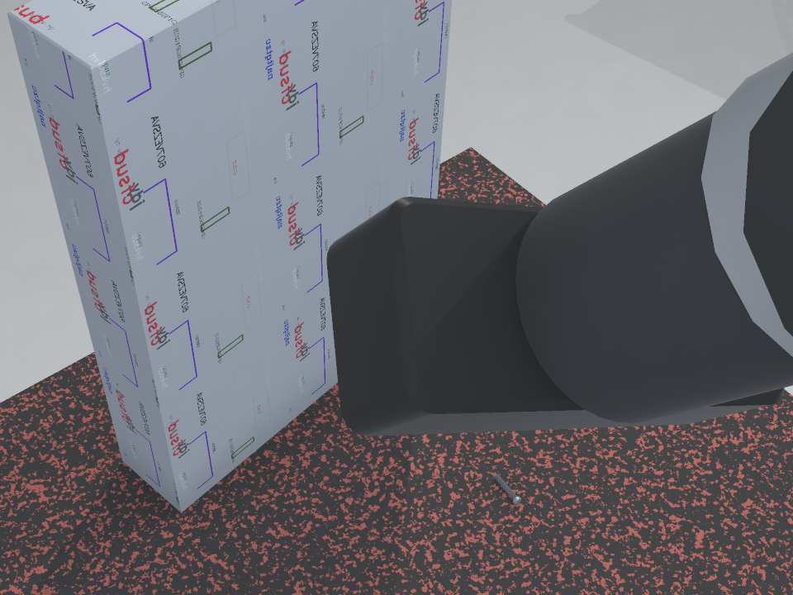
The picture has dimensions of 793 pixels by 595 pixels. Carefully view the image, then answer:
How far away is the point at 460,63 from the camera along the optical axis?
6.982ft

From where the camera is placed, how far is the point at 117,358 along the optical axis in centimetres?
56.5

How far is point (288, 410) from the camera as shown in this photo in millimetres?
667

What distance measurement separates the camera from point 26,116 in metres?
1.992

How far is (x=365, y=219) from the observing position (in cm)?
62.0

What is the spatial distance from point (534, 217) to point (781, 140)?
0.130 meters

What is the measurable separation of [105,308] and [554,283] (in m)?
0.293

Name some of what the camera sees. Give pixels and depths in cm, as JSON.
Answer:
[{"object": "bolt", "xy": [508, 490], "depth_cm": 64.6}]

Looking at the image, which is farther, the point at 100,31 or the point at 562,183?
the point at 562,183

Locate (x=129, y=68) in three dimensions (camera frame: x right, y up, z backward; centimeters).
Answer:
(-9.8, 8.4, -42.8)

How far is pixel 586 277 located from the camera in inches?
11.54

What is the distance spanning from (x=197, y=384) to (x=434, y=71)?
7.79 inches

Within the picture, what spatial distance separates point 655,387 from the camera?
29.5 cm

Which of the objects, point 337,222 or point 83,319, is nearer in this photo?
point 337,222

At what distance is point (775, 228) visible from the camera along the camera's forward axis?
21.4cm

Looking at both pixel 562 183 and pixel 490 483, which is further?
pixel 562 183

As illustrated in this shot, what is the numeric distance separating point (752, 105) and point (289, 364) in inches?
16.45

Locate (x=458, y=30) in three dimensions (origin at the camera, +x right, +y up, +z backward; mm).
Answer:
(116, 501, -2195)
